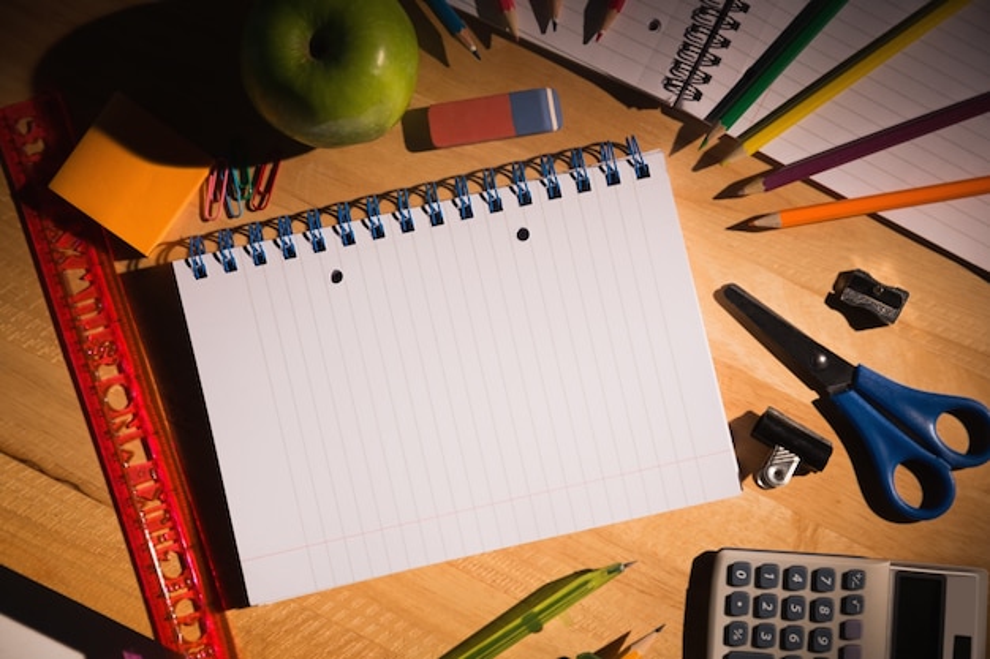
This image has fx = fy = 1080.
Question: Estimate the eraser with orange stripe's real width, not how big it looks in the image.
Answer: 1.7 cm

Question: Estimate the spiral notebook at 456,369's real width, not how big it looks in the image.
Answer: 20.8 cm

Question: What is the length of the spiral metal binding at 429,206 at its widest or tallest, whichever is longer?
Answer: 19.4 cm

Question: Estimate the physical length of the pink paper clip at 212,192 from the picture.
Answer: 2.6 cm

